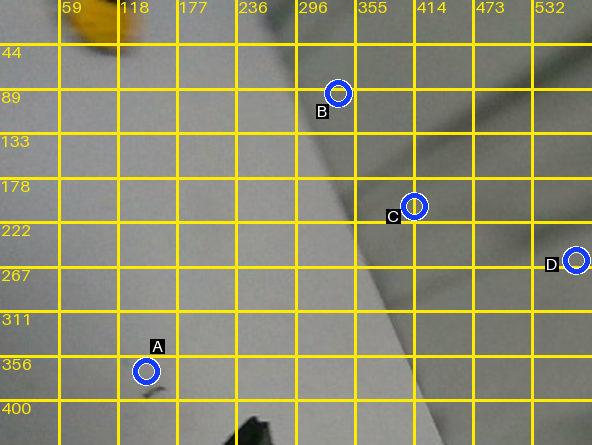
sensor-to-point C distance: 51.2 cm.
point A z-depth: 36.6 cm.
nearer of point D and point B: Point D.
